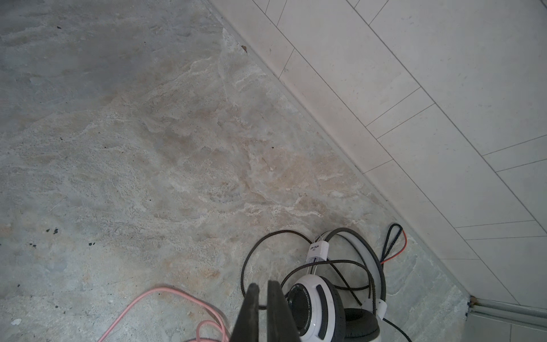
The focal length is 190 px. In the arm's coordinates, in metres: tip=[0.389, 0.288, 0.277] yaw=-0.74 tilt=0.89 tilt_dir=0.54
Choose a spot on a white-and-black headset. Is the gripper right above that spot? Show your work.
White-and-black headset: pixel (325, 322)
Where the gripper would land: (210, 273)
Error right in the image ≈ 0.153 m
Error up in the image ≈ -0.059 m
Image right, in the arm's axes = (cos(yaw), sin(yaw)) = (cos(-0.74), sin(-0.74)) = (0.738, -0.674)
Image up, in the arm's axes = (-sin(yaw), cos(yaw)) = (0.674, 0.738)
Move = error right × image right + error up × image up = 0.153 × (0.738, -0.674) + (-0.059) × (0.674, 0.738) = (0.073, -0.147) m
Target = tip + move = (0.389, 0.288) + (0.073, -0.147) = (0.462, 0.141) m
Distance to move = √(0.073² + (-0.147)²) = 0.164 m
Lined up (within 0.02 m)? 0.164 ≥ 0.02, so no
